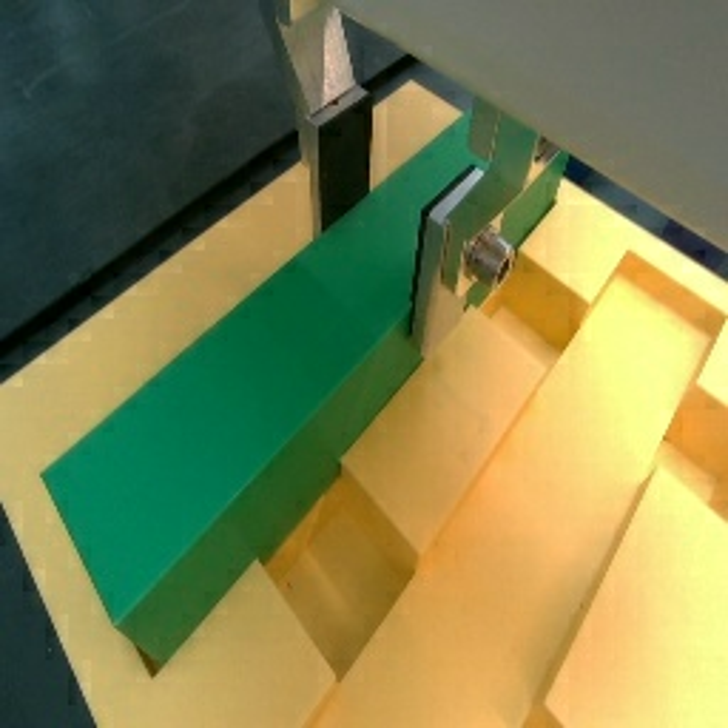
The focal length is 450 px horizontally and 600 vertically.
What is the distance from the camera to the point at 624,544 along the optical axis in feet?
0.420

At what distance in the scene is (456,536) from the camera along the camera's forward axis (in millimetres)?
139

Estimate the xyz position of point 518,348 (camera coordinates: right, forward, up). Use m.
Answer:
(0.058, 0.159, 0.005)

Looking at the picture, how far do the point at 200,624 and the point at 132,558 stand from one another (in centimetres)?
3.1

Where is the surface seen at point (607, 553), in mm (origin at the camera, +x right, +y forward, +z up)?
(78, 137, -43)

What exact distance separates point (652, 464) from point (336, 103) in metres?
0.148

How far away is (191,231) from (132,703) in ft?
0.678

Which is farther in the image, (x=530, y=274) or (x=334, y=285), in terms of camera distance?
(x=530, y=274)

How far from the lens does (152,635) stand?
10.0 centimetres

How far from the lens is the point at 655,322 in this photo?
17.9cm

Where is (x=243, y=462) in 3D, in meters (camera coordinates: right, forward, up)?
(-0.026, 0.105, -0.017)

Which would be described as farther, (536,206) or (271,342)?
(536,206)

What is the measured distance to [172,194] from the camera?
0.264 metres

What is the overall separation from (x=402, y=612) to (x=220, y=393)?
0.069 meters

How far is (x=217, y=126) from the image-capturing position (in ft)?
0.907

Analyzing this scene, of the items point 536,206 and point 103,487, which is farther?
point 536,206

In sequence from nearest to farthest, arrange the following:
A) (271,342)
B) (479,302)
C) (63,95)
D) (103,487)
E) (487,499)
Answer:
(103,487) → (271,342) → (487,499) → (479,302) → (63,95)

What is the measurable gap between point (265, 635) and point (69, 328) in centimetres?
18.8

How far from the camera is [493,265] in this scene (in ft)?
0.353

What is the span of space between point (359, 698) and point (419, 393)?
0.233 ft

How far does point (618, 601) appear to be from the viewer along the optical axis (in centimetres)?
12.1

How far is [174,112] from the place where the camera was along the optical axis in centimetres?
26.3

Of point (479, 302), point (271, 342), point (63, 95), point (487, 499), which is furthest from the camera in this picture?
point (63, 95)
